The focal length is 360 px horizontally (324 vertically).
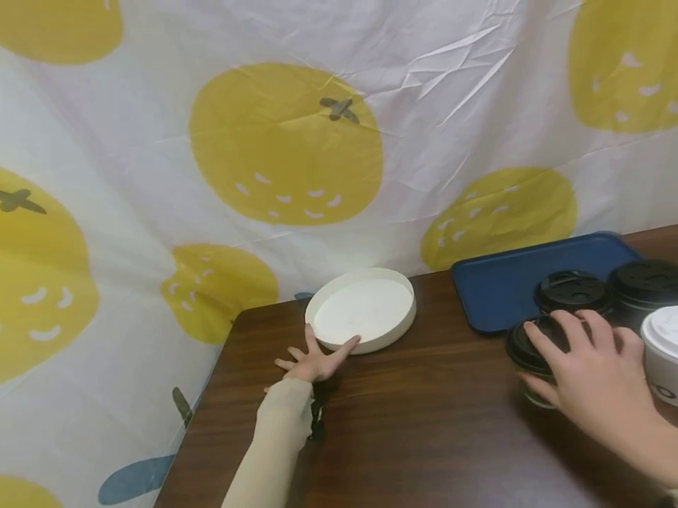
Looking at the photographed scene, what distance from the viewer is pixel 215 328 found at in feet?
2.595

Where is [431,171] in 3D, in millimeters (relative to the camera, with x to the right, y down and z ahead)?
(154, -152, 611)

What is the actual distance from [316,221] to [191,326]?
343mm

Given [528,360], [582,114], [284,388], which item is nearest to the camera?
[528,360]

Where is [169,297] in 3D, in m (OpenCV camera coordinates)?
(-0.325, 0.093, 0.688)

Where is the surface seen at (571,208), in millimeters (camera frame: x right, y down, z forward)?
(434, -93, 691)

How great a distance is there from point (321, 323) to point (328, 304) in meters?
0.055

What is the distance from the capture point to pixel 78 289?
50.6 cm

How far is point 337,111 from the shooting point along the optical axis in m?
0.544

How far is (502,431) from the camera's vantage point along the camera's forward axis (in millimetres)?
473

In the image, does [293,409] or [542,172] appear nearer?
[293,409]

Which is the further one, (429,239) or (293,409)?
(429,239)

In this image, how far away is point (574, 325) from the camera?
1.302 ft

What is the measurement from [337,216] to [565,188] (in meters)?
0.416

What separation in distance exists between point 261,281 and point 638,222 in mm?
753

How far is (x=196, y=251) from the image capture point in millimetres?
721

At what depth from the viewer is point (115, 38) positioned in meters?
0.508

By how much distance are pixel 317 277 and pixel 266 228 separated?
0.172 m

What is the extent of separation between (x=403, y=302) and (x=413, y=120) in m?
0.343

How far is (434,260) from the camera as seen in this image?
76.6 centimetres

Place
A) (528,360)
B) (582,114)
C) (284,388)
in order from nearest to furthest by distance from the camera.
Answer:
1. (528,360)
2. (284,388)
3. (582,114)

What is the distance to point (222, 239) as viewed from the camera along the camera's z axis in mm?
726

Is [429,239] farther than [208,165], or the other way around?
[429,239]
